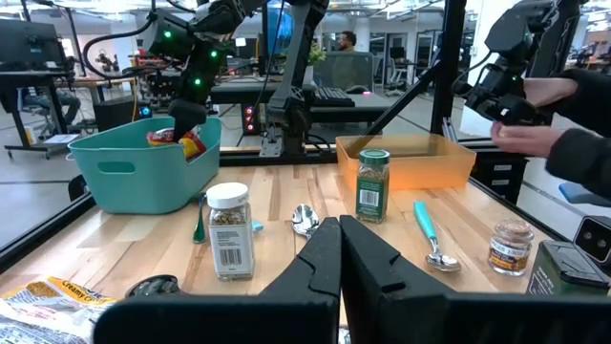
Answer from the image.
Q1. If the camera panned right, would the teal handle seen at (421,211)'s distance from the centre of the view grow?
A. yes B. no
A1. B. no

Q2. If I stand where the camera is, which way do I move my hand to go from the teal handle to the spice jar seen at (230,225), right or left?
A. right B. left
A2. B. left

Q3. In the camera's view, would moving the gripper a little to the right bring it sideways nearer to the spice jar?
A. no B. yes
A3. A. no

